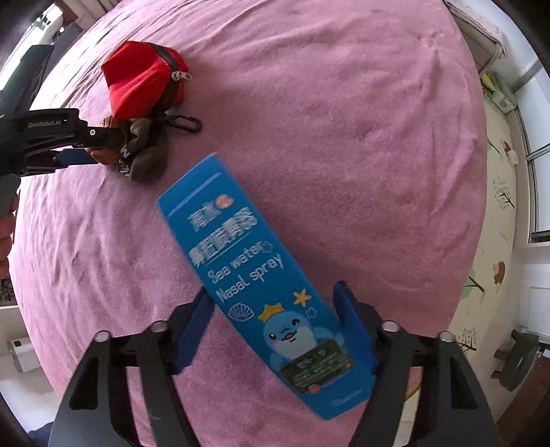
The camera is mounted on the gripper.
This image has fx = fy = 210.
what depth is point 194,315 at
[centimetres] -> about 8.6cm
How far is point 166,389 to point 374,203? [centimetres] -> about 15.9cm
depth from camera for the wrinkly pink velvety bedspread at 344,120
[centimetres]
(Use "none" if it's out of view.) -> about 14.8cm
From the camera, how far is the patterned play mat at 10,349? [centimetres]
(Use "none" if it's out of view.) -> none
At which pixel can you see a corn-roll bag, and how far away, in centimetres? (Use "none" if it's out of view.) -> none
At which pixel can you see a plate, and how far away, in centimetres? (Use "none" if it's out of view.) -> none
